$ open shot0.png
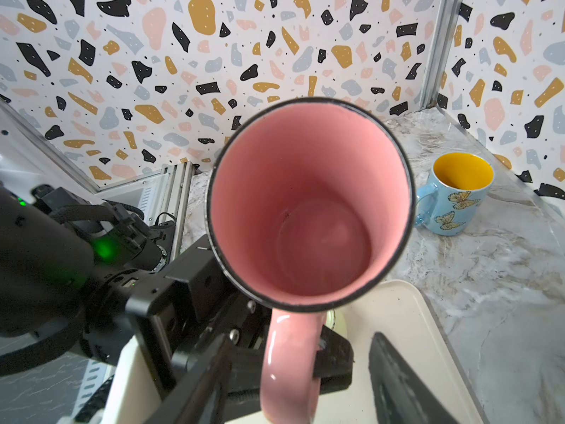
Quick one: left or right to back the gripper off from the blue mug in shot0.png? Left
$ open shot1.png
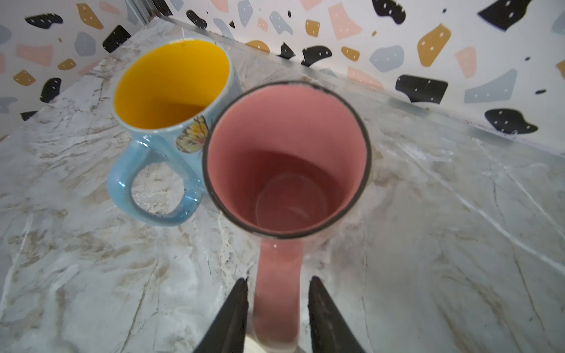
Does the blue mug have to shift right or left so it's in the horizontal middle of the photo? Right
